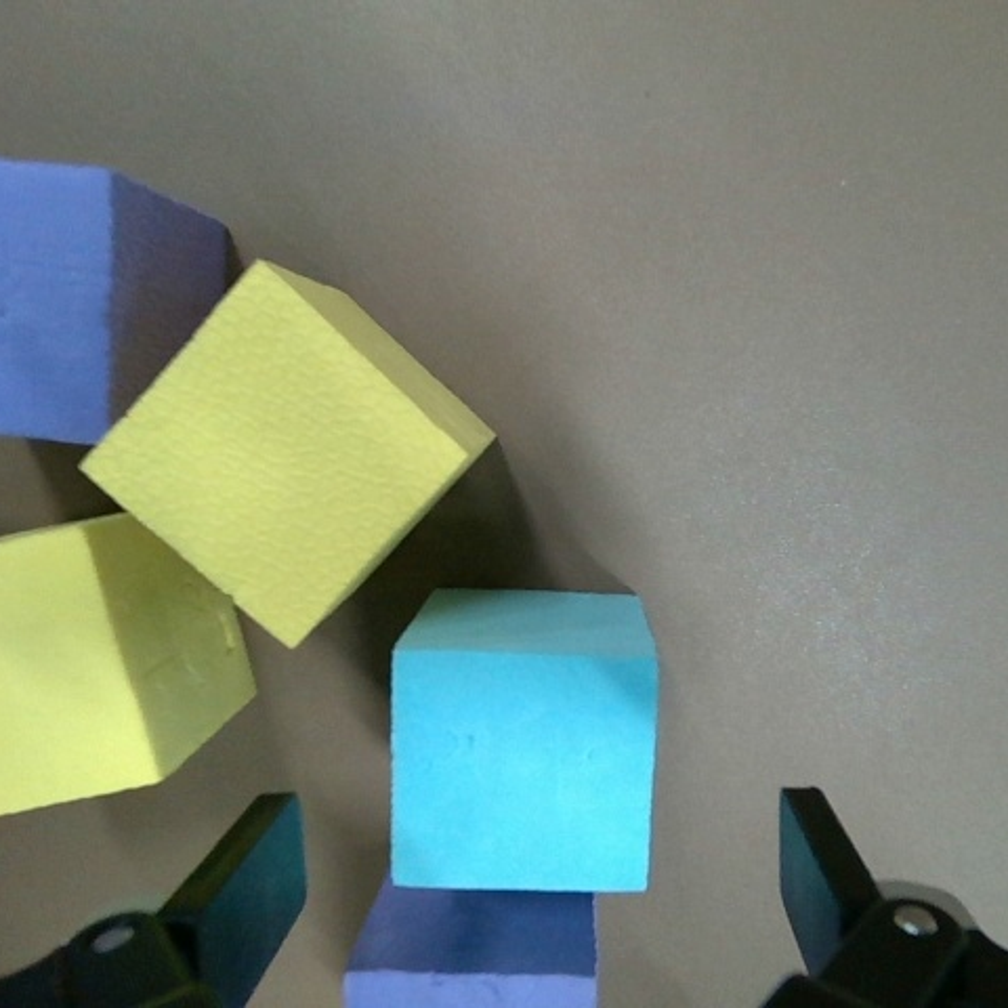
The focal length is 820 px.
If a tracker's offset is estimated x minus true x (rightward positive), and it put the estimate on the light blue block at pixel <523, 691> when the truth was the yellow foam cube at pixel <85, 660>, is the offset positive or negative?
positive
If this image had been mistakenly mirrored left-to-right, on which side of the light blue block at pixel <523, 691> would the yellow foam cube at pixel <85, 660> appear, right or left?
right
